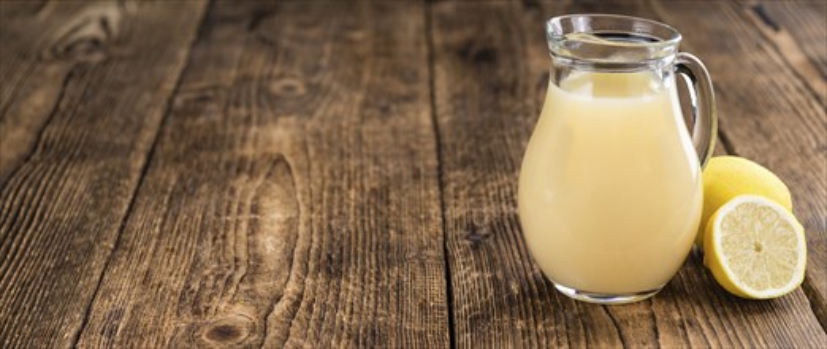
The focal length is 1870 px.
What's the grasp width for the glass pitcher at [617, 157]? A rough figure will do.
10 cm.
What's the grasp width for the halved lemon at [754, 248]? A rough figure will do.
6 cm.
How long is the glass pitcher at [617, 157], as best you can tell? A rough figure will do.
16 cm.
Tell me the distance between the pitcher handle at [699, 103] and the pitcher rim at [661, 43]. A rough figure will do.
8 cm.
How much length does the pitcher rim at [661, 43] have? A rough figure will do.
8 cm.
